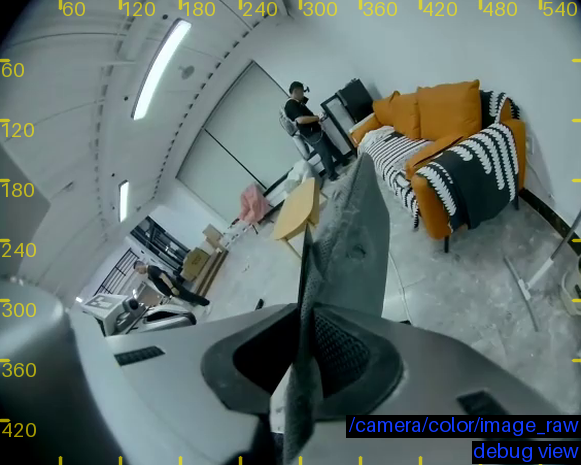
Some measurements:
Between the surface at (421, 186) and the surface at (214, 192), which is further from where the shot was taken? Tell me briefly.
The surface at (214, 192) is more distant.
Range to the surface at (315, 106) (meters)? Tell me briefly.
The depth is 2.17 meters.
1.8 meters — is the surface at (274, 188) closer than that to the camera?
Nope.
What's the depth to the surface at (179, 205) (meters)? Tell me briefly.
Around 4.18 meters.
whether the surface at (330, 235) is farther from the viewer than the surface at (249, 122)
Nope.
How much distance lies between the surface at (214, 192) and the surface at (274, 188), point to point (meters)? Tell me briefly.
About 1.68 meters.
